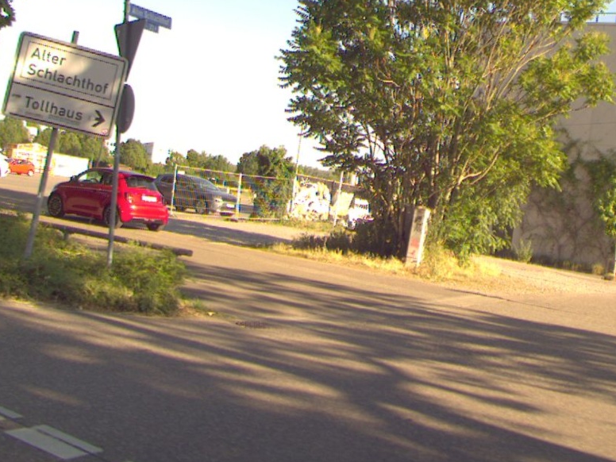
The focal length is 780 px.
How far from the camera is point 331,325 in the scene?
1091cm

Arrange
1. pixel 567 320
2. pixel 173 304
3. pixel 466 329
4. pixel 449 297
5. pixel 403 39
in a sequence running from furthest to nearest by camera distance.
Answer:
pixel 403 39 > pixel 449 297 > pixel 567 320 > pixel 466 329 > pixel 173 304

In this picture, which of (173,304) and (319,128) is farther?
(319,128)

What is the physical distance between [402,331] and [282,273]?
19.4 ft

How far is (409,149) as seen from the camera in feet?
65.2

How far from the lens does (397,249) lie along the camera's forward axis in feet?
68.0

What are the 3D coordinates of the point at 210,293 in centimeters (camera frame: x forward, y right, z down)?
(1239, -148, 91)

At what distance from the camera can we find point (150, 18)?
10266 mm

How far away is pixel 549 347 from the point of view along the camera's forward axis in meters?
10.8

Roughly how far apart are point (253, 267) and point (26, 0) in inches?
283

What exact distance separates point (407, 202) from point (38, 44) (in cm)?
1244

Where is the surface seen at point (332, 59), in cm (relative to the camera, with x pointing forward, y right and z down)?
(1833, 59, -390)

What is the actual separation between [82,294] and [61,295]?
246 mm

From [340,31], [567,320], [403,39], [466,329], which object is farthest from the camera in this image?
[403,39]

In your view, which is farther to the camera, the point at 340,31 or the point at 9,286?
the point at 340,31

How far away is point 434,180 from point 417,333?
9146 mm

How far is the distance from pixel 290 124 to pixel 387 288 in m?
7.49

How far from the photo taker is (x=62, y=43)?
988cm

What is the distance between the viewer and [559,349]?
10.8 metres

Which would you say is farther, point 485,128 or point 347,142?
point 347,142

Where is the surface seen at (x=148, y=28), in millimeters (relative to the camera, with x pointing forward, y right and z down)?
(9970, -1982, -2461)

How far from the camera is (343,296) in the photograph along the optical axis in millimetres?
13772

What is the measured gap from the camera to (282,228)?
34601 millimetres
